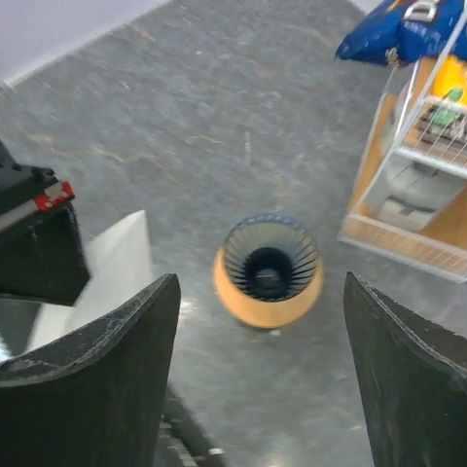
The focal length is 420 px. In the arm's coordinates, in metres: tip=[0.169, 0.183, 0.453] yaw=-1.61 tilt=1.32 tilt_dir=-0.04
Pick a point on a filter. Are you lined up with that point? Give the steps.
Filter: at (267, 263)
Where the gripper would land if lowered vertically: (262, 388)
Error right in the picture ≈ 0.006 m
Error up in the picture ≈ 0.127 m
Picture right, in the arm's axes = (cos(yaw), sin(yaw)) = (cos(-1.61), sin(-1.61)) = (-0.039, -0.999)
Picture up, in the arm's axes = (-sin(yaw), cos(yaw)) = (0.999, -0.039)
Move = error right × picture right + error up × picture up = 0.006 × (-0.039, -0.999) + 0.127 × (0.999, -0.039) = (0.127, -0.011) m
Target = tip + move = (0.169, 0.183) + (0.127, -0.011) = (0.296, 0.172) m
Distance to move = √(0.127² + (-0.011)²) = 0.127 m
Lined up (within 0.02 m)? 0.127 ≥ 0.02, so no
